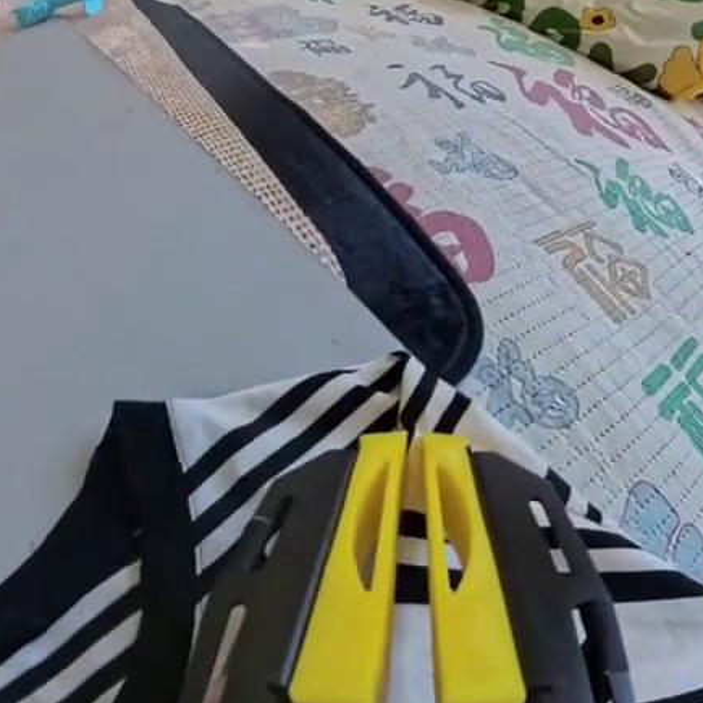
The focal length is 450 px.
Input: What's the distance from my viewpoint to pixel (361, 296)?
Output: About 10.9 inches.
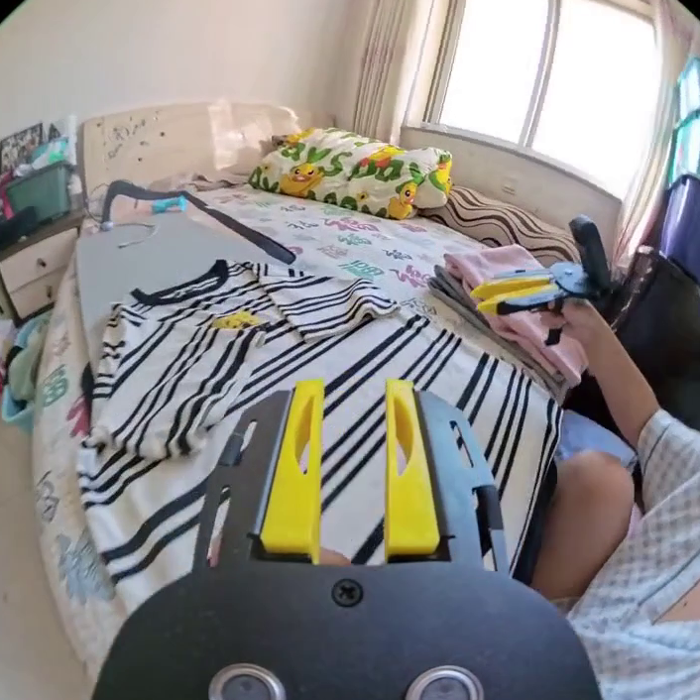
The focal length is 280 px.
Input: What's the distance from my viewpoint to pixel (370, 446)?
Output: About 12.8 inches.
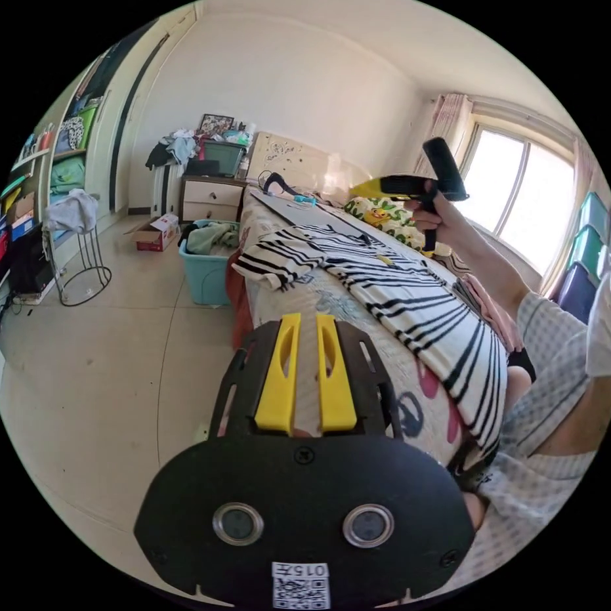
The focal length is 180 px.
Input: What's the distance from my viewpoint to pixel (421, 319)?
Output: About 12.3 inches.
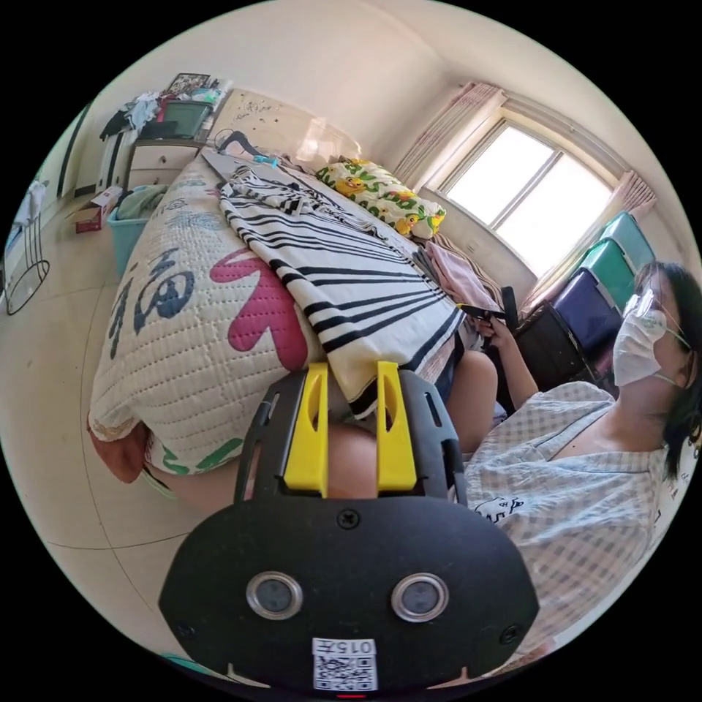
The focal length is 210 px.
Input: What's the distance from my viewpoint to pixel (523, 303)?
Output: About 59.5 inches.
